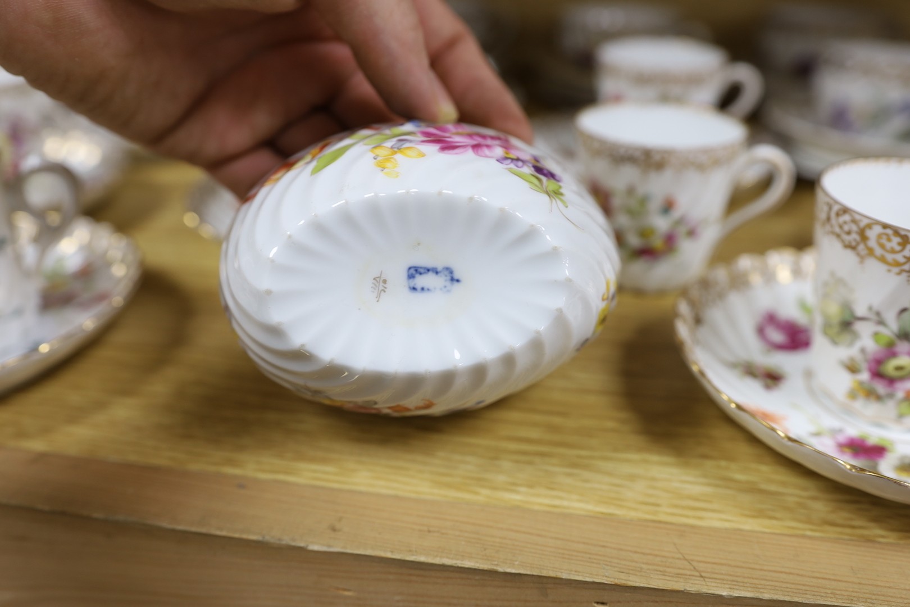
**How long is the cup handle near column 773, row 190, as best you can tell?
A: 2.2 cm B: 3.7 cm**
B

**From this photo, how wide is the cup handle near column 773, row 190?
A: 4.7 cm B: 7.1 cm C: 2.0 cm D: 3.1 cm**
C

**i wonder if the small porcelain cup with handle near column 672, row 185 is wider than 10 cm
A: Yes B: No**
B

